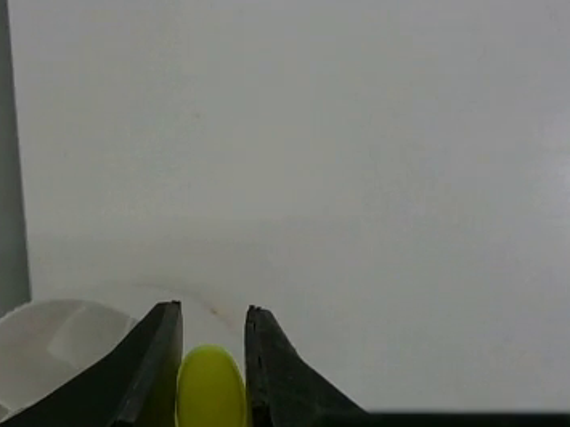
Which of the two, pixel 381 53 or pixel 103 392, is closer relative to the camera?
pixel 103 392

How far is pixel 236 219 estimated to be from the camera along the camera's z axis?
1.194ft

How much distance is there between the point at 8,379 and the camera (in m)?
0.314

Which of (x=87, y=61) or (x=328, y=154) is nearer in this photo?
(x=328, y=154)

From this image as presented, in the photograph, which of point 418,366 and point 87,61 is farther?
point 87,61

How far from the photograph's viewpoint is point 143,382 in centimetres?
9.3

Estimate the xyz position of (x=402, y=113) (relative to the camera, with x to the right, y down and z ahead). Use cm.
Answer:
(6.1, -5.3, 34.1)

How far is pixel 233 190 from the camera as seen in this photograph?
36.4 centimetres

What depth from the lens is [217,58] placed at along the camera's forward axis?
368 millimetres

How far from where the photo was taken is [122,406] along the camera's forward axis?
0.083 meters

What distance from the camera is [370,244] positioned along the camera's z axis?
34.5 cm

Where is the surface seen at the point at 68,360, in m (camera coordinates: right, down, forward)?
(-0.128, 0.087, 0.359)

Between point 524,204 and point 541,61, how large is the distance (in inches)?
2.81

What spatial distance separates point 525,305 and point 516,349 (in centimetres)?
2.3

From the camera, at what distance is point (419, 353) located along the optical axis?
1.107ft

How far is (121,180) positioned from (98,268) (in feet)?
0.188

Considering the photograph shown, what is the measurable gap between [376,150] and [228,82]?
9.4cm
